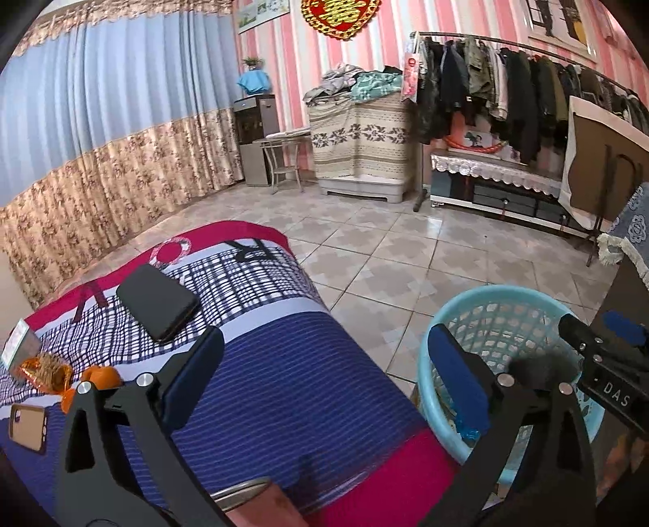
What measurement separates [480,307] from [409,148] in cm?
174.9

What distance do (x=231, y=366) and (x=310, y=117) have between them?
2028mm

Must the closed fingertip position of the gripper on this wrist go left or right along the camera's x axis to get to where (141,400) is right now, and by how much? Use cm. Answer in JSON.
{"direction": "left", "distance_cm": 5.4}

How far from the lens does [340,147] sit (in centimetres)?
180.0

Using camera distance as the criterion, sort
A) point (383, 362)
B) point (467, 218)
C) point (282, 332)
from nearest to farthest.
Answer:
point (282, 332) → point (383, 362) → point (467, 218)

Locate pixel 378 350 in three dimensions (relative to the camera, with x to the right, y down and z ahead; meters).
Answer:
(0.184, 0.311, 0.793)

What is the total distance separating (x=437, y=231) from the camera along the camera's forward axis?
1440 millimetres

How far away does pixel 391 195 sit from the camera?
1.84 m

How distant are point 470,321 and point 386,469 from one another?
0.748 feet

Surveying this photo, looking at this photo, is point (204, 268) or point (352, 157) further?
point (352, 157)

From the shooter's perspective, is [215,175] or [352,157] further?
[215,175]

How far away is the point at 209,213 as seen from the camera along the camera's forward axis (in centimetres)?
214.9

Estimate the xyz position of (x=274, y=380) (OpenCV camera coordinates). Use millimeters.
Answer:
(-44, 108, 200)

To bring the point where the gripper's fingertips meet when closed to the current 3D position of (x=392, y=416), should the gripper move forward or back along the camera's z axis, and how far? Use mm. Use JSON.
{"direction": "forward", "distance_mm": 35}

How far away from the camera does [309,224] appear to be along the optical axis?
1.67 meters

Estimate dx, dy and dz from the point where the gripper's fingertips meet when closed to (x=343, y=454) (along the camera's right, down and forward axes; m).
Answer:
(0.014, 0.107, 0.010)

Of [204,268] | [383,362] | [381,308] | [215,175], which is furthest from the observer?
[215,175]

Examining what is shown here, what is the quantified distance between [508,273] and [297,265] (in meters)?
1.16

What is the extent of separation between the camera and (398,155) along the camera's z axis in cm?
166.0

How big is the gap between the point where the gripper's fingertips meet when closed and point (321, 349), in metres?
0.11

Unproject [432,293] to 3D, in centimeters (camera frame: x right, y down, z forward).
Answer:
(46.1, 14.9, 99.5)

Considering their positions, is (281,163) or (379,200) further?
(281,163)

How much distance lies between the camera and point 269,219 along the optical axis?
182.9 centimetres

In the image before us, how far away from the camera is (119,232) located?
177.1 cm

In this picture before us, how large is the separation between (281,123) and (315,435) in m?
2.90

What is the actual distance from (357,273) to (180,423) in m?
1.13

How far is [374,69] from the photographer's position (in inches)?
67.75
